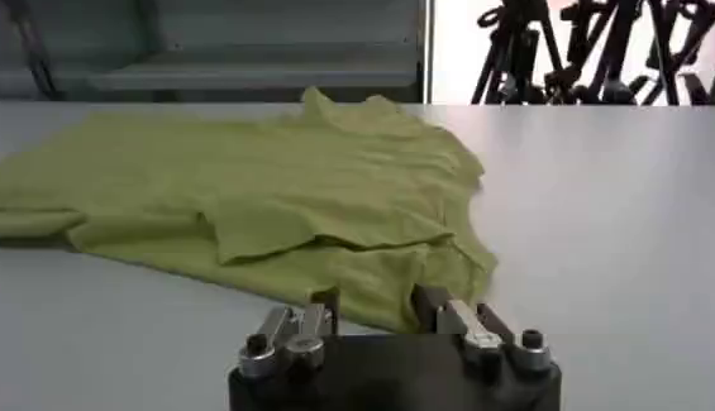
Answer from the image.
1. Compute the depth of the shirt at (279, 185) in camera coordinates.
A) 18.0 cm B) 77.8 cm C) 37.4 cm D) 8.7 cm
C
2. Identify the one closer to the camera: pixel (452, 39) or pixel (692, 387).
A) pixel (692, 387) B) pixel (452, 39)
A
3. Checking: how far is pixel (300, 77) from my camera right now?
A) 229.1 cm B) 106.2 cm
B
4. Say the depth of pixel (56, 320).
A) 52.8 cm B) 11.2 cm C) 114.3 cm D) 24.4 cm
D
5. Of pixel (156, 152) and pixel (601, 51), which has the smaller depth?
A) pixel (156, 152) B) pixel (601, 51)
A
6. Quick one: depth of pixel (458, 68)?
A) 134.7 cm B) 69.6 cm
A
